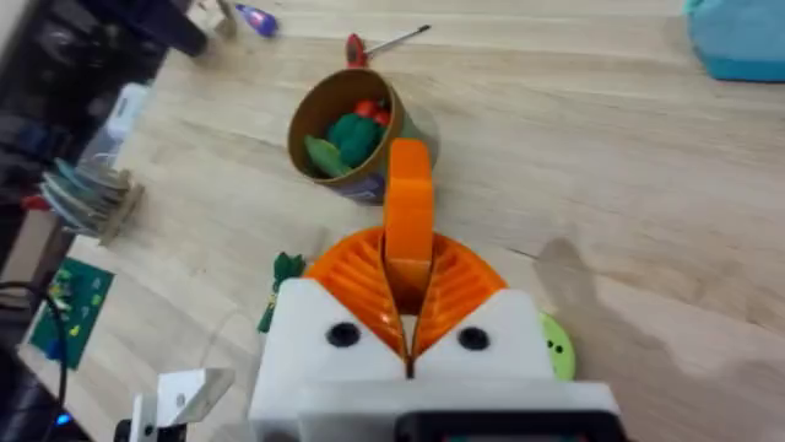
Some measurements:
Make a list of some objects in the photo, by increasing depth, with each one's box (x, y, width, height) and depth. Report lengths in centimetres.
- light blue fabric bag: [686, 0, 99, 82], 38.1 cm
- light green round object: [540, 312, 36, 69], 39.3 cm
- green toy: [304, 135, 47, 43], 50.7 cm
- red toy vegetable: [374, 110, 16, 16], 51.2 cm
- red toy vegetable: [354, 99, 25, 20], 51.8 cm
- green toy: [258, 252, 47, 81], 54.9 cm
- red screwdriver: [346, 25, 85, 43], 62.1 cm
- purple bottle: [236, 4, 41, 34], 72.0 cm

